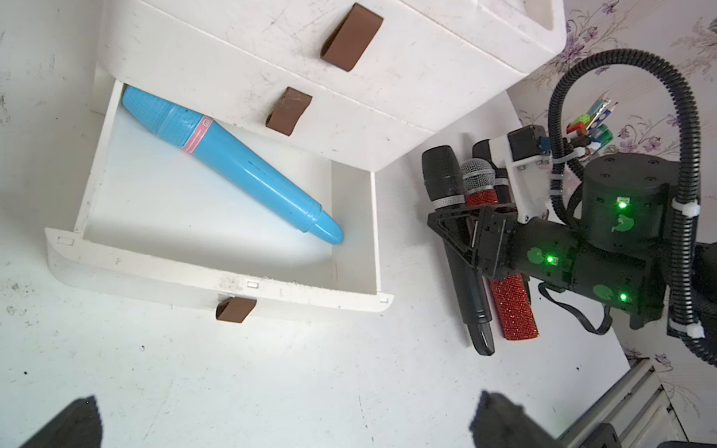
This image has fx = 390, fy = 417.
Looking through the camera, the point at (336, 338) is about thirty-nine centimetres away.
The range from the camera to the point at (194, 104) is twenty-eight centimetres.
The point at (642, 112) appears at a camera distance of seventy-four centimetres.
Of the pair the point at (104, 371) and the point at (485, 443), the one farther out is the point at (104, 371).
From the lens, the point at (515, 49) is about twenty-five centimetres away.
